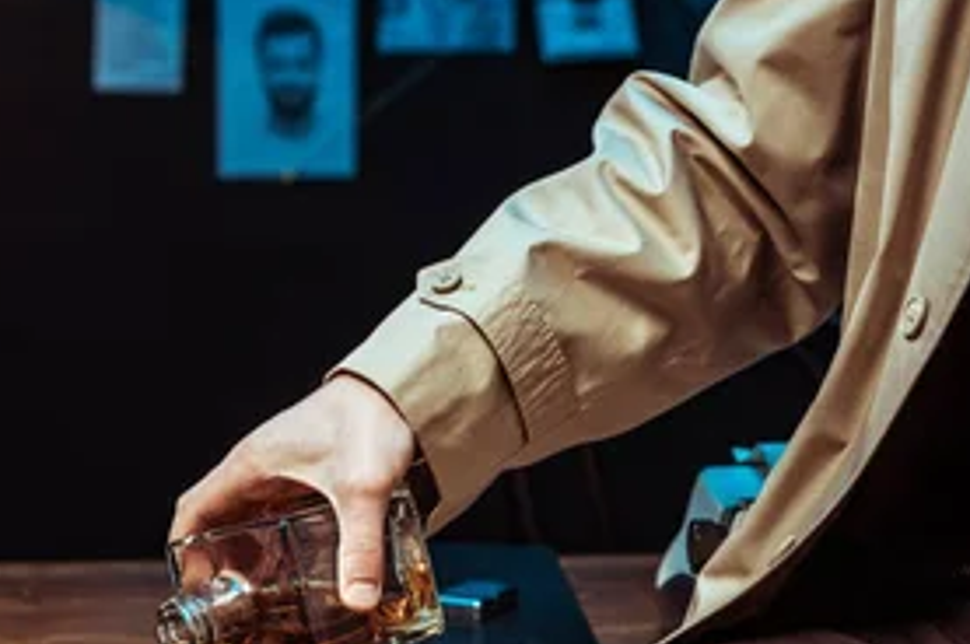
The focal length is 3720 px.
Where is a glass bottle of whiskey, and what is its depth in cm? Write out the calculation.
Position in the image: (292, 596)
Endpoints: (159, 614), (432, 575)
Apparent span = √((432 − 159)² + (614 − 575)²) = 276 px
Actual span ≈ 12.2 cm
Distance = focal length × actual span / apparent span = 3720 × 12.2 / 276 = 164.4 cm
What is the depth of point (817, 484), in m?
1.674
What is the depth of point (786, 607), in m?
1.679
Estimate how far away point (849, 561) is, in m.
1.677
